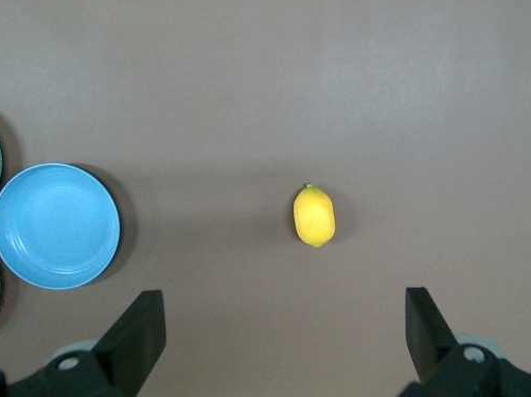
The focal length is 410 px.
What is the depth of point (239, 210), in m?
0.644
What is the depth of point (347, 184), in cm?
64.0
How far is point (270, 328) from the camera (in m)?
0.653
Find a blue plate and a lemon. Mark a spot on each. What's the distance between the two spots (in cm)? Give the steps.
Blue plate: at (54, 214), depth ≈ 63.7 cm
Lemon: at (314, 211), depth ≈ 58.1 cm
Difference across the image ≈ 40.7 cm
Depth difference = 63.7 - 58.1 = 5.6 cm
Total distance = √(difference across the image² + depth difference²) = √(40.7² + 5.6²) = 41.1 cm
